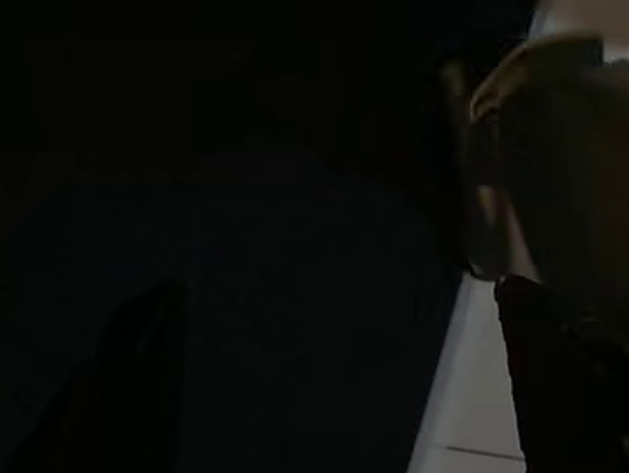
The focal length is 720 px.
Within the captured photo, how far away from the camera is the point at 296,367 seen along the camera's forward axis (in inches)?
25.67

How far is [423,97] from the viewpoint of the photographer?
58.1 centimetres

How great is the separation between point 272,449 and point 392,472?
0.118 m

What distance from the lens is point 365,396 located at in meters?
0.662

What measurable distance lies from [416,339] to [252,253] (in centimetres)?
16.6

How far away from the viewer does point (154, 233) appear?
615mm

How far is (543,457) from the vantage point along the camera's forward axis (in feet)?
0.306

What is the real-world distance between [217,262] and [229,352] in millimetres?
86

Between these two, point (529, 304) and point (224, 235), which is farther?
point (224, 235)

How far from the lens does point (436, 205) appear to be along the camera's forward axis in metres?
0.604

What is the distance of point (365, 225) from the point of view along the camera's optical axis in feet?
2.001

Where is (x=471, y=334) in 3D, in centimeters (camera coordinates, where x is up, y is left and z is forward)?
(-8.8, -14.2, 65.0)

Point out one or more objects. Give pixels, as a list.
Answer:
- black mat (90, 129)

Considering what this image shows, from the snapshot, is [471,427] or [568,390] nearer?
[568,390]

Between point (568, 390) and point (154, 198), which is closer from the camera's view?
point (568, 390)

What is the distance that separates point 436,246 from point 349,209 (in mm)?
81

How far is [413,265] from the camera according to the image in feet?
2.039

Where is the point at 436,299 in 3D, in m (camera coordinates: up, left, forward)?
(-0.055, -0.107, 0.631)
